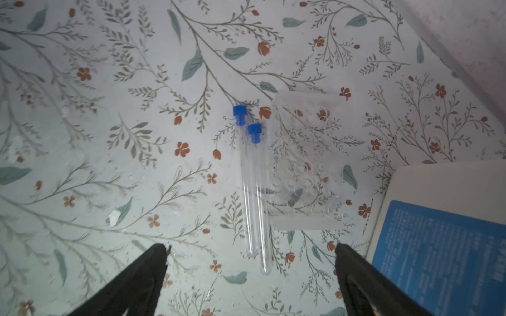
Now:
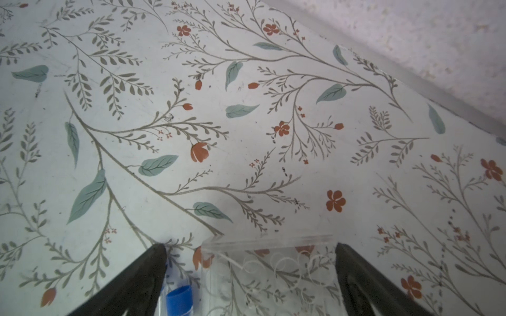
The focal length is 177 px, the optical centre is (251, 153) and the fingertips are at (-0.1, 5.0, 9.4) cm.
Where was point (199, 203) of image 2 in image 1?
[263, 82]
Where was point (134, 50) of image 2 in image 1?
out of view
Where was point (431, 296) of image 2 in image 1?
[384, 150]
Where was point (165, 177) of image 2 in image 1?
[241, 62]
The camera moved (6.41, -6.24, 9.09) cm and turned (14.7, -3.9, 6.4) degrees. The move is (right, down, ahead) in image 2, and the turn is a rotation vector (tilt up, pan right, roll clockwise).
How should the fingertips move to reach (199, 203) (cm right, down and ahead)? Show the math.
Match in image 1: (263, 82)
Lens distortion: small, but non-square pixels can throw off triangulation
Depth by eye ≈ 13.8 cm
Right of the camera ≈ -4.0 cm
Down from the camera ≈ 3.6 cm
Offset = (right, down, depth) - fingertips = (-4.0, 3.6, 13.8) - (-0.1, 5.0, 9.4) = (-3.9, -1.4, 4.4) cm
Between the fingers? no
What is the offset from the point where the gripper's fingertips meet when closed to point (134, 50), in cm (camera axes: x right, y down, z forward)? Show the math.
Match in image 1: out of view, so can't triangulate
Depth by eye ≈ 17.6 cm
Right of the camera ≈ -11.6 cm
Down from the camera ≈ -9.6 cm
Offset = (right, down, depth) - fingertips = (-11.6, -9.6, 17.6) - (-0.1, 5.0, 9.4) = (-11.5, -14.6, 8.2) cm
Between the fingers? no
